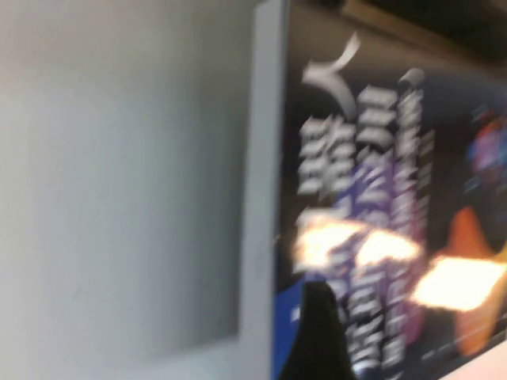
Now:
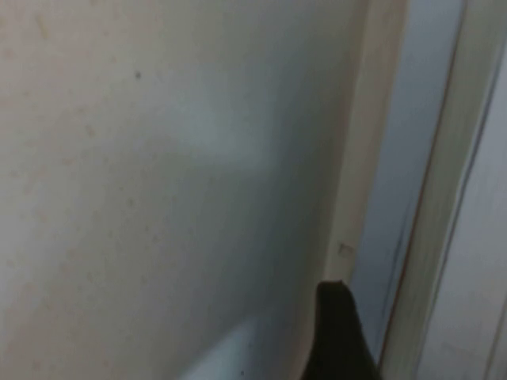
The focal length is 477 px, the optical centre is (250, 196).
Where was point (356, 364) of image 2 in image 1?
on the gripper
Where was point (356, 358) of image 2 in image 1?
on the gripper
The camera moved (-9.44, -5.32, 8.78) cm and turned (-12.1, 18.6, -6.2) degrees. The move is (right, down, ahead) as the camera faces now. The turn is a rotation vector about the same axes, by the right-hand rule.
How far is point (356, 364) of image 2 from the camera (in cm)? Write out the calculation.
Same point in image 1: it moves with the camera, so can't triangulate
Depth by eye ≈ 7.5 cm
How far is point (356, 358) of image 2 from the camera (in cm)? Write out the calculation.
Same point in image 1: it moves with the camera, so can't triangulate
Depth by eye ≈ 7.8 cm
